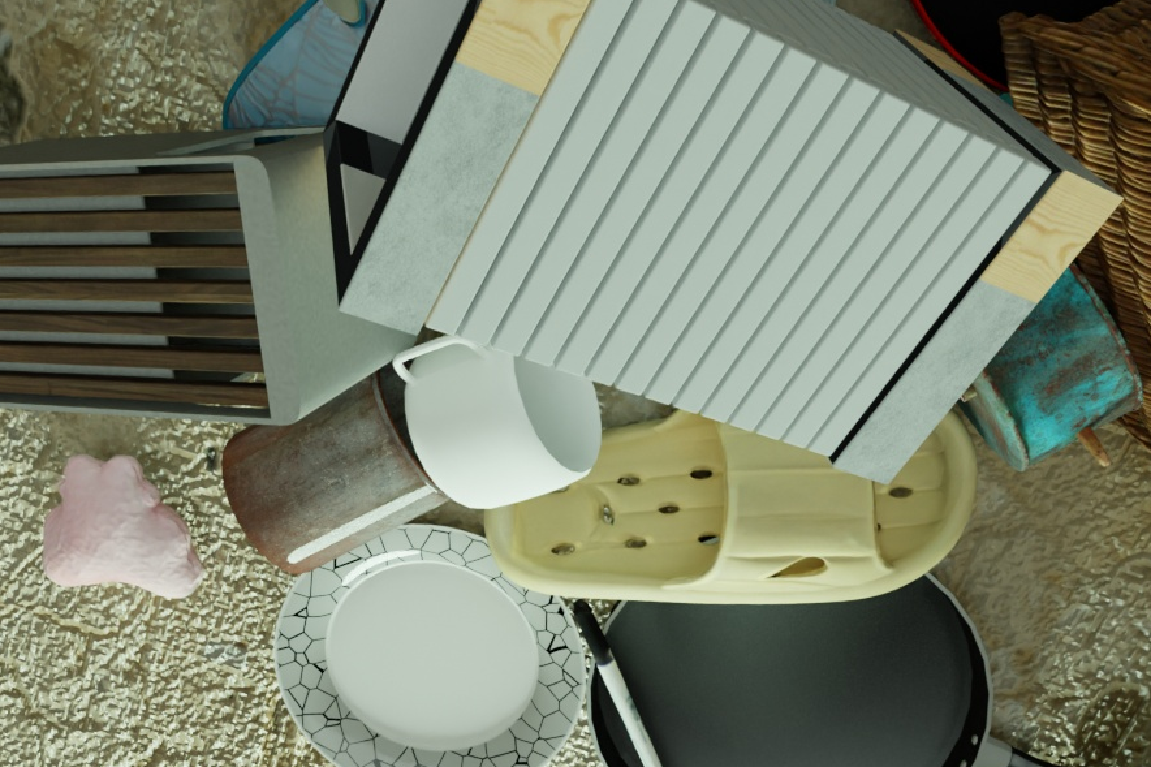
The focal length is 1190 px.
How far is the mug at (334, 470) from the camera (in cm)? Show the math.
Edge pixels: (235, 518), (409, 440)
Actual size across the view ≈ 10.4 cm
Apparent size = sqrt((409 - 235)^2 + (518 - 440)^2) = 191 px
Depth = focal length * actual size / apparent size = 1190 * 10.4 / 191 = 64.8 cm
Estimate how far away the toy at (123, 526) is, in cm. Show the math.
Edge pixels: (42, 565), (202, 566)
Actual size across the view ≈ 9.4 cm
Apparent size = sqrt((202 - 42)^2 + (566 - 565)^2) = 160 px
Depth = focal length * actual size / apparent size = 1190 * 9.4 / 160 = 69.9 cm
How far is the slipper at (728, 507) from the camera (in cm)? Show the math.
Edge pixels: (488, 510), (974, 507)
Actual size across the view ≈ 25.1 cm
Apparent size = sqrt((974 - 488)^2 + (510 - 507)^2) = 486 px
Depth = focal length * actual size / apparent size = 1190 * 25.1 / 486 = 61.5 cm
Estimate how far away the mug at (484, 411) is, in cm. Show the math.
Edge pixels: (405, 424), (602, 426)
Actual size across the view ≈ 10.0 cm
Apparent size = sqrt((602 - 405)^2 + (426 - 424)^2) = 197 px
Depth = focal length * actual size / apparent size = 1190 * 10.0 / 197 = 60.4 cm
